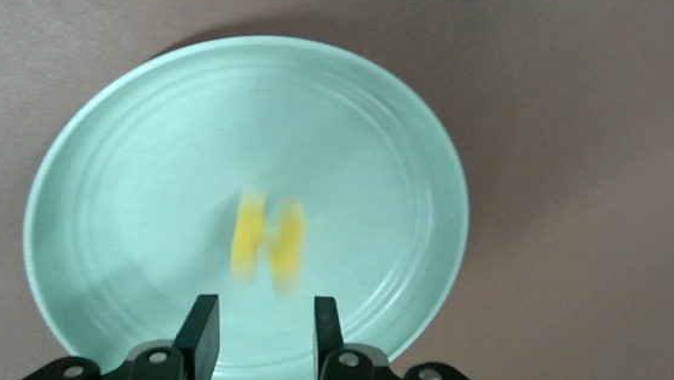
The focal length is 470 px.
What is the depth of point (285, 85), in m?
0.204
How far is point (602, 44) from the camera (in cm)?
22.9
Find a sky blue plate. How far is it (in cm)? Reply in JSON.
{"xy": [289, 119], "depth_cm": 21.1}
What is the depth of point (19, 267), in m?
0.222
